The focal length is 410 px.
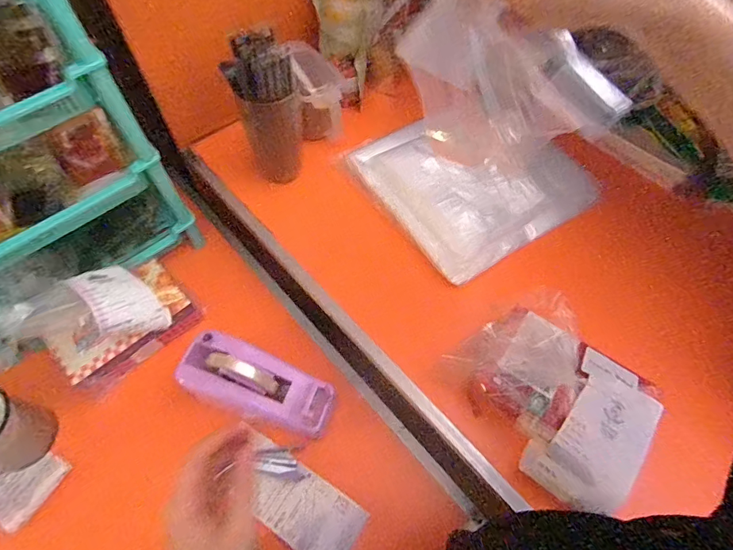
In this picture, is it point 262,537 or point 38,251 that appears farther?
point 38,251

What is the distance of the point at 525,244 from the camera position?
1.955 feet

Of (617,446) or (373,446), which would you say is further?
(373,446)

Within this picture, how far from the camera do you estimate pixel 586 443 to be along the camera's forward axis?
15.97 inches

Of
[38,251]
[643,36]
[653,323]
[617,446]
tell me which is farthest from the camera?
[38,251]

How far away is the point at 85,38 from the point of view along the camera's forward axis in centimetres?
41.0

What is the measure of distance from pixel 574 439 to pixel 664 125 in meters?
0.293

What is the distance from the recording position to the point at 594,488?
0.397 meters

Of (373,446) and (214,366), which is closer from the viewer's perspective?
(214,366)

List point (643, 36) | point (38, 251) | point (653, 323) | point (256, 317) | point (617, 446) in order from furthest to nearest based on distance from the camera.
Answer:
point (256, 317)
point (38, 251)
point (653, 323)
point (617, 446)
point (643, 36)

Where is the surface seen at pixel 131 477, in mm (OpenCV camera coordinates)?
(-326, 282, 572)

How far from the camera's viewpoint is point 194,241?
0.685 metres

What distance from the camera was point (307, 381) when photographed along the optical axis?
21.13 inches

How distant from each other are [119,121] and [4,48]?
0.116m

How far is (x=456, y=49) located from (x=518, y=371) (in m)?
0.322

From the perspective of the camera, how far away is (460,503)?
1.689 ft

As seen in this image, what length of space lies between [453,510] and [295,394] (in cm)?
24.2

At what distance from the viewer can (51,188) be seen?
550mm

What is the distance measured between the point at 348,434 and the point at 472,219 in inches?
13.38

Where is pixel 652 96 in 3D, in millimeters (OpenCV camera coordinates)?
(184, -115, 265)

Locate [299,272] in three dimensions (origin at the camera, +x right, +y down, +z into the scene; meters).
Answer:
(-0.095, -0.004, 0.579)

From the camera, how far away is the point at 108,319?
1.643 feet

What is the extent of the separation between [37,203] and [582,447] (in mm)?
712
